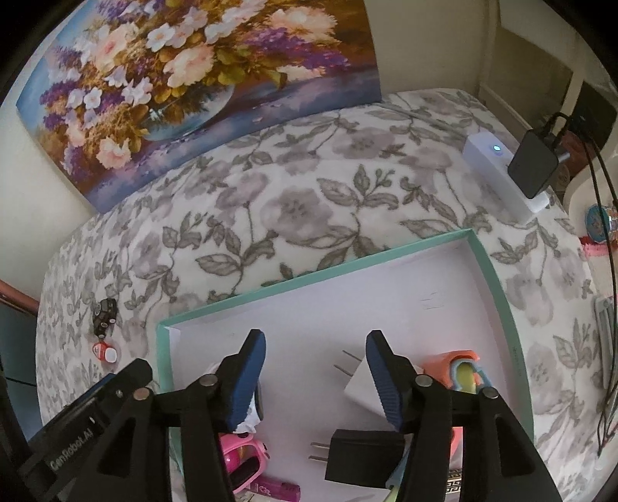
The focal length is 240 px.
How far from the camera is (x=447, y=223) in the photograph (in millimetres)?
195

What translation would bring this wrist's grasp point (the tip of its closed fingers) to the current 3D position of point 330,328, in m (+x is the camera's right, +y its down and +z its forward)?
(0.012, 0.008, 0.053)

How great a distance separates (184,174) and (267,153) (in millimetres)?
144

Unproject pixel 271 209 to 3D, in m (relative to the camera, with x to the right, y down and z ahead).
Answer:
(-0.043, -0.066, 0.240)

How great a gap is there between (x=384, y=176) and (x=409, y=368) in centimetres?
20.4

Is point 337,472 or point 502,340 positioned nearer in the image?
point 337,472

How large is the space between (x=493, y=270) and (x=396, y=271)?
0.081 metres

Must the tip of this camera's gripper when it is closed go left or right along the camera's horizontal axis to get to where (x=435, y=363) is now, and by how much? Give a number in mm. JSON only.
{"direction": "right", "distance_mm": 72}

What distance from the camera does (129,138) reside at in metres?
0.251

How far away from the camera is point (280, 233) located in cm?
22.7

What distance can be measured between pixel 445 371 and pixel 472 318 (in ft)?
0.291

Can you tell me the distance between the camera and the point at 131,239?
0.287 meters

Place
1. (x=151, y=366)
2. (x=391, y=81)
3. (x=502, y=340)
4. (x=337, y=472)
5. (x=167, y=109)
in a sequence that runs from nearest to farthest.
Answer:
(x=337, y=472)
(x=502, y=340)
(x=151, y=366)
(x=167, y=109)
(x=391, y=81)

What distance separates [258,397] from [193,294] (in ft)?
0.423

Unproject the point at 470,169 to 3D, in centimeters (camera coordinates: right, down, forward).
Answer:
(18.0, -11.7, 20.9)

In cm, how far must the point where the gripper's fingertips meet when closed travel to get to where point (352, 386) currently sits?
4.6

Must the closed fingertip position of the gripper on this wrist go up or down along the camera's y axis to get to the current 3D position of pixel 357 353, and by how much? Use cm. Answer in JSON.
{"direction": "down", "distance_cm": 2.5}

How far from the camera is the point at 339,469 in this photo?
120mm

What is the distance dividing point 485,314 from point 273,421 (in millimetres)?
196

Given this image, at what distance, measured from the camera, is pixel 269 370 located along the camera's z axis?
181mm

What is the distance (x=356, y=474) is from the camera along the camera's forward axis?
4.55 inches

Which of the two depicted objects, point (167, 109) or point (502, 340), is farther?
point (167, 109)

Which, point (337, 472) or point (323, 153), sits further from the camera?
point (323, 153)

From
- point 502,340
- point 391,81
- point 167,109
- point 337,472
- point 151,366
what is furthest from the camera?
point 391,81

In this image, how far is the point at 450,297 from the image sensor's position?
169 mm

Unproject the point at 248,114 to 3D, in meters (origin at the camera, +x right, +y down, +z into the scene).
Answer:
(-0.093, -0.227, 0.278)

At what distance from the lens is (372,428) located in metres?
0.148
